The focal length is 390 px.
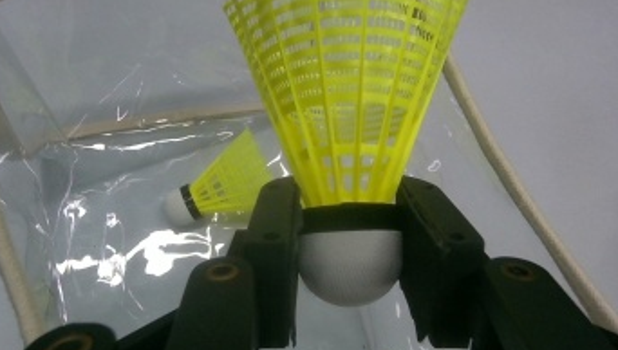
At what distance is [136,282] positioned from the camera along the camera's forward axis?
271 mm

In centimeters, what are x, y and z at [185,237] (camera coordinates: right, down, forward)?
(-9.2, 4.6, 28.9)

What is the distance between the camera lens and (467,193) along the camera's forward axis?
1.238 feet

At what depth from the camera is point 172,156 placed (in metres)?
0.306

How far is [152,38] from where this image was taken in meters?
0.315

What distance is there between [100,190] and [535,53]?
503 mm

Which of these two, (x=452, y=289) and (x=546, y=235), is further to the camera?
(x=546, y=235)

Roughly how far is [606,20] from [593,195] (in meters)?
0.294

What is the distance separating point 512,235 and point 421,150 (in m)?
0.120

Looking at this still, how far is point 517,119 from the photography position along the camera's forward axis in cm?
43.5

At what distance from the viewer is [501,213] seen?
0.381 metres

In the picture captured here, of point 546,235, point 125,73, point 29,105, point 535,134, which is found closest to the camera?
point 546,235

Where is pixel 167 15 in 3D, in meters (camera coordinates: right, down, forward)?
(-0.119, -0.134, 0.331)

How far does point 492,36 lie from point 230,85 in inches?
13.02

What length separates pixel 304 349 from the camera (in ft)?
0.916

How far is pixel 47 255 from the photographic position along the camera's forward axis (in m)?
0.261

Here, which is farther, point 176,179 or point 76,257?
point 176,179

